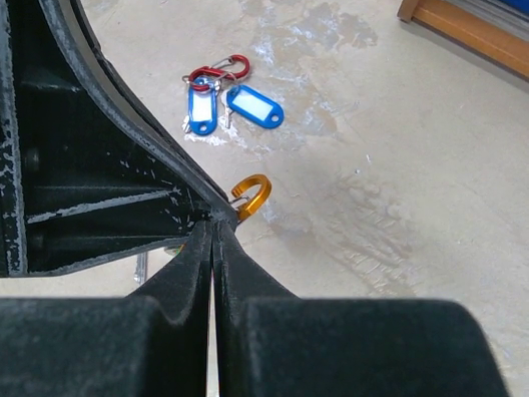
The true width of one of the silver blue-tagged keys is 2.4 centimeters.
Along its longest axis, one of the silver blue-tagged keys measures 5.1 centimeters.
